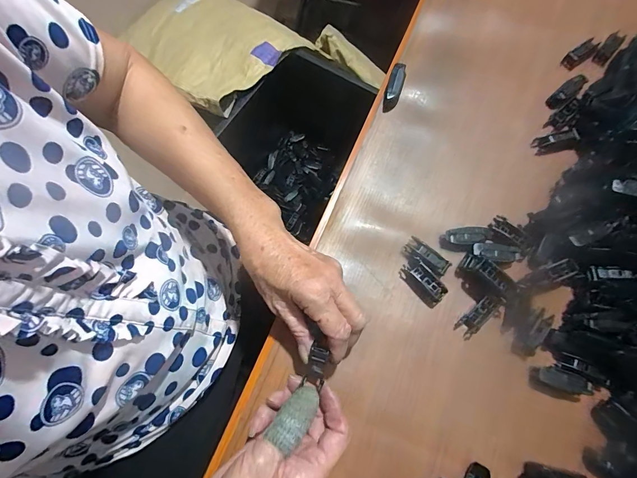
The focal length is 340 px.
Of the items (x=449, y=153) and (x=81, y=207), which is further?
(x=449, y=153)

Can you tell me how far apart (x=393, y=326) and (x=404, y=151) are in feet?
0.672

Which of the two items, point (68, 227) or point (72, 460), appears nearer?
point (68, 227)

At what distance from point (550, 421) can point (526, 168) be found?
0.266 metres

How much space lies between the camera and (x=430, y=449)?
30.8 cm

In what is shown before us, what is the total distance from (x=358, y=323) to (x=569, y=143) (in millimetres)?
336

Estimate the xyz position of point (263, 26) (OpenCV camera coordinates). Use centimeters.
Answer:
(-14.5, -56.2, 89.8)

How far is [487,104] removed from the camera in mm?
424

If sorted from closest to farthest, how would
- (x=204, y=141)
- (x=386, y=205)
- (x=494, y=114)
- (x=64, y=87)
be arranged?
(x=64, y=87) < (x=204, y=141) < (x=386, y=205) < (x=494, y=114)

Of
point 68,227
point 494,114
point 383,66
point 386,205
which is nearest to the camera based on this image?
point 68,227

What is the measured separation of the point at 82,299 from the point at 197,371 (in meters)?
0.182

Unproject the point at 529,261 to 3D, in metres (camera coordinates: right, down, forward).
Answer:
(0.221, 0.024, 0.356)

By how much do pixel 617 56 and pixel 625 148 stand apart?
165mm

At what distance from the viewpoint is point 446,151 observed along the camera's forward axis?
1.316ft

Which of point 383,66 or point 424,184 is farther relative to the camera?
point 383,66

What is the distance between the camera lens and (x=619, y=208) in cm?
33.3

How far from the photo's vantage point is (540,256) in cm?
35.2

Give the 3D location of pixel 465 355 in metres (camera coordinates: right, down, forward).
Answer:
(0.145, 0.115, 0.334)

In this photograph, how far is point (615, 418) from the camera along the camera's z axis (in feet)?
1.021

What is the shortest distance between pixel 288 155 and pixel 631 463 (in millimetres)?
932

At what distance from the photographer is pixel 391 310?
34.5cm

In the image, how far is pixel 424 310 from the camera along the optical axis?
13.62 inches

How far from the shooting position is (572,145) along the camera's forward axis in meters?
0.396
